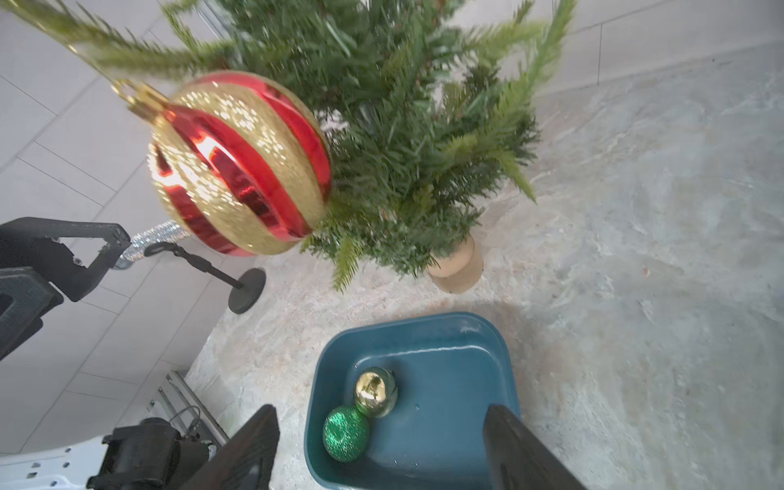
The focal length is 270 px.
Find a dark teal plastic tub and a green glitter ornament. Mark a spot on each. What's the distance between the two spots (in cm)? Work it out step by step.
Dark teal plastic tub: pixel (445, 354), depth ≈ 36.1 cm
Green glitter ornament: pixel (347, 427), depth ≈ 33.4 cm
Gap across the image ≈ 14.6 cm
Depth gap = 36.1 − 33.4 = 2.7 cm
Total distance = √(gap across the image² + depth gap²) = √(14.6² + 2.7²) = 14.8 cm
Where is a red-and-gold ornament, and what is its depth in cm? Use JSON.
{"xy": [246, 113], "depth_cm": 10.3}
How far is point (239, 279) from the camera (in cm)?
71.4
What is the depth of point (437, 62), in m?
0.168
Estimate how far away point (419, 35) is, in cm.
15.5
